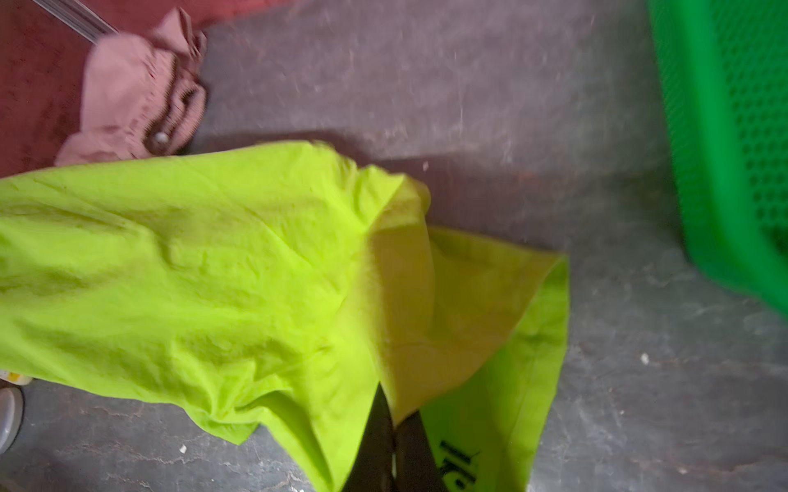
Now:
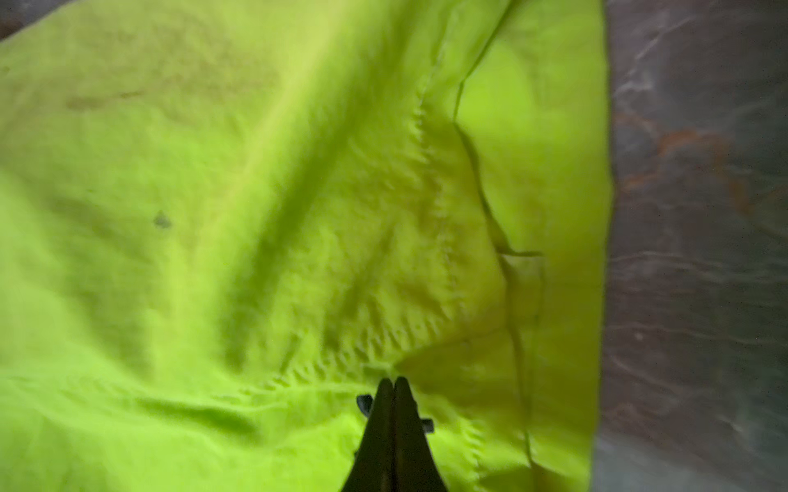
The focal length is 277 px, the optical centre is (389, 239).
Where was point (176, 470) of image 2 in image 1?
[333, 340]
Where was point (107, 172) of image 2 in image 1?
[307, 207]
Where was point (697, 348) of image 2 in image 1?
[544, 240]
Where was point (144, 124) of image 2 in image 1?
[325, 188]
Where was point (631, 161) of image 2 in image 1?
[510, 183]
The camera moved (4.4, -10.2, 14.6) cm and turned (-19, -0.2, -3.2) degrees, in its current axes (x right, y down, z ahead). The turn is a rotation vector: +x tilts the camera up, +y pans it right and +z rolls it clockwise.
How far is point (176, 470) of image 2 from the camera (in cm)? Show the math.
Same point in image 1: (333, 340)
Lens distortion: small, but non-square pixels can throw off triangulation
Depth by eye ≈ 12.7 cm
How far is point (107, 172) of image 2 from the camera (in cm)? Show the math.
Same point in image 1: (307, 207)
Lens distortion: small
Corrected for the turn = (307, 207) rotated by (19, 0.2, 3.2) degrees = (304, 101)
Parallax in x = 304 − 107 = 197 px
Pixels from centre = 304 − 389 = -85 px
Depth = (focal length × move right − pixels from centre × move ahead) / parallax = (277 × 4.4 − (-85) × 14.6) / 197 = (1218.8 − (-1241)) / 197 = 2459.8 / 197 = 12.5 cm
